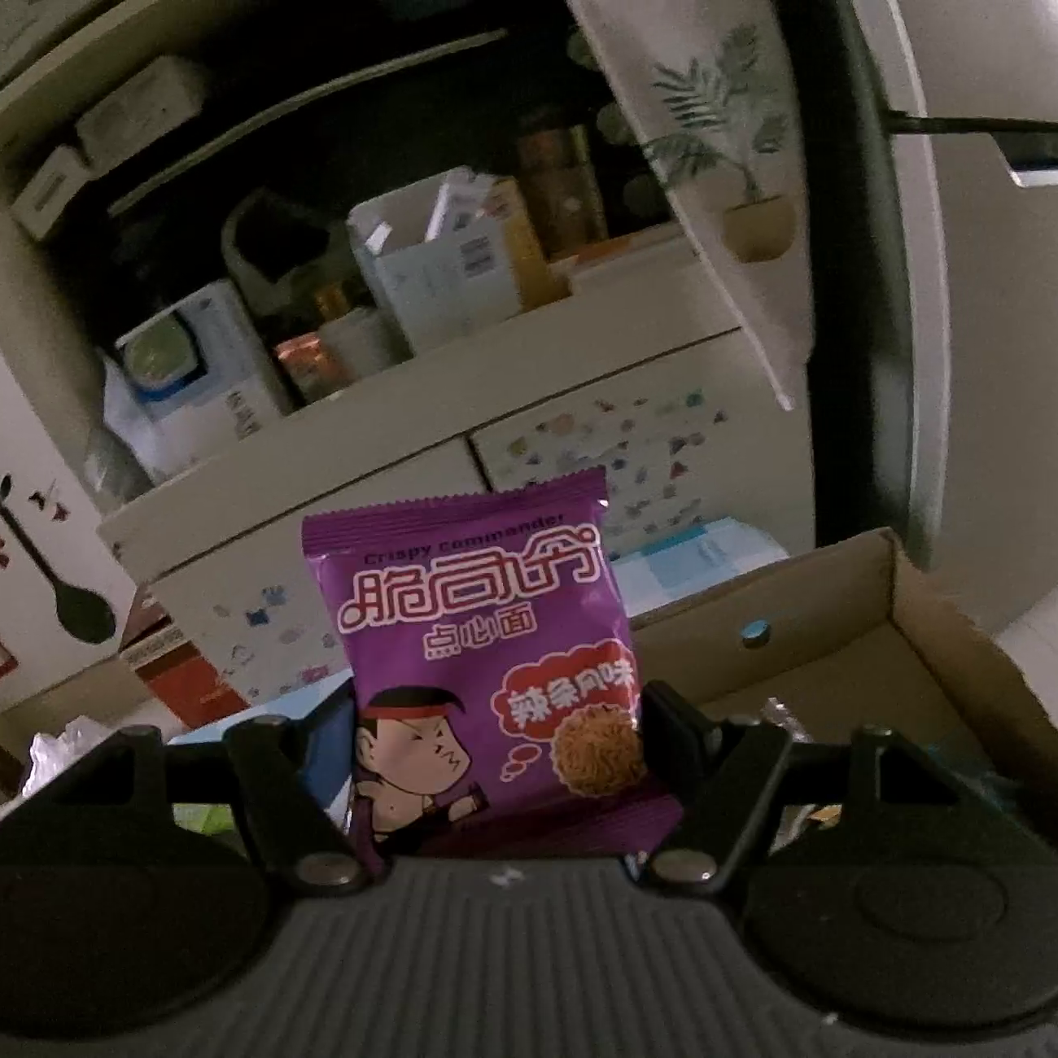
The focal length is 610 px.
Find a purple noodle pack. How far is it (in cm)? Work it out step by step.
Pixel: (489, 660)
Endpoints: (354, 704), (635, 656)
Apparent size = √((635 − 354)² + (704 − 656)²) = 285 px
Physical size ≈ 6.1 cm
Depth = focal length × physical size / apparent size = 610 × 6.1 / 285 = 13.1 cm
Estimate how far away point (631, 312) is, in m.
0.369
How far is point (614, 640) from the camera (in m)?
0.129
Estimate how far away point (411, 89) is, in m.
0.339
